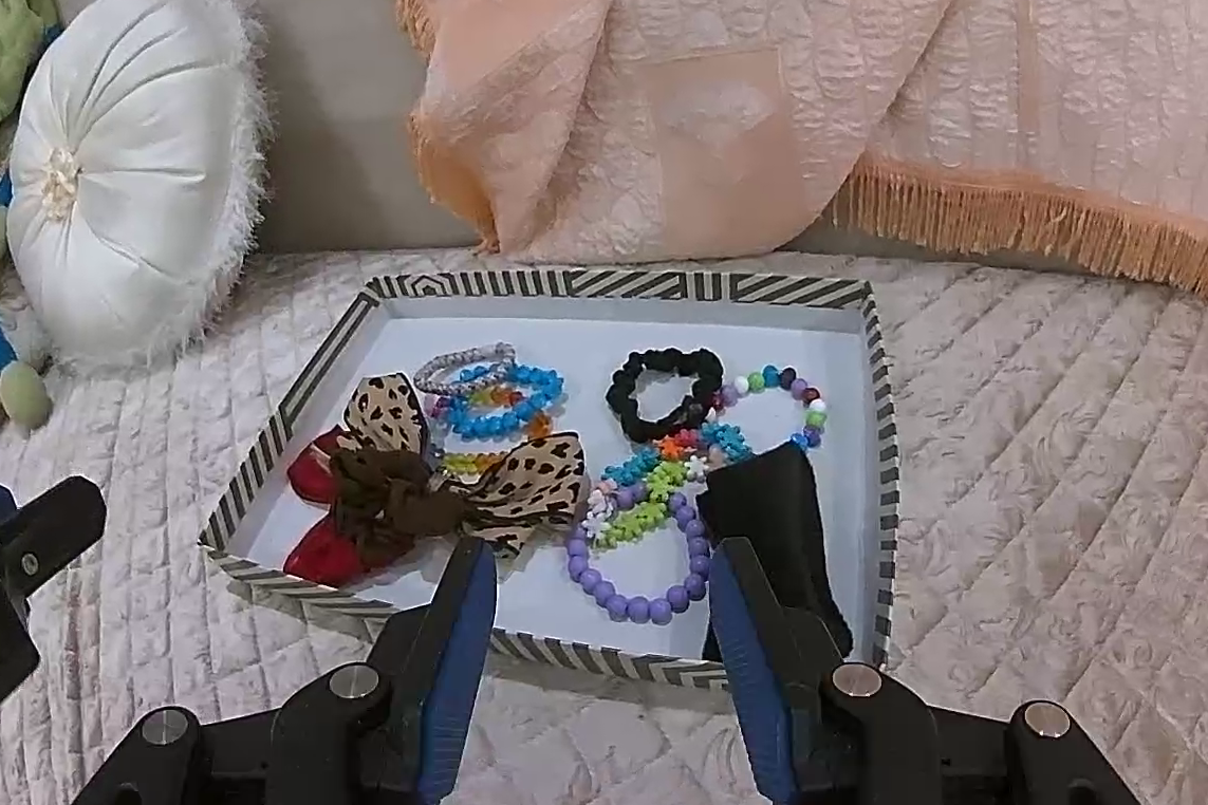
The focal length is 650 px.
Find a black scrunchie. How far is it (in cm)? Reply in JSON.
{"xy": [701, 363], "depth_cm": 34.3}
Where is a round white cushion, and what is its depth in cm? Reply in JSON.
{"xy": [137, 154], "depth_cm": 41.1}
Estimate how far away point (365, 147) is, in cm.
52.5
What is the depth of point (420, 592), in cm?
29.3
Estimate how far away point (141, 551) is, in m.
0.342
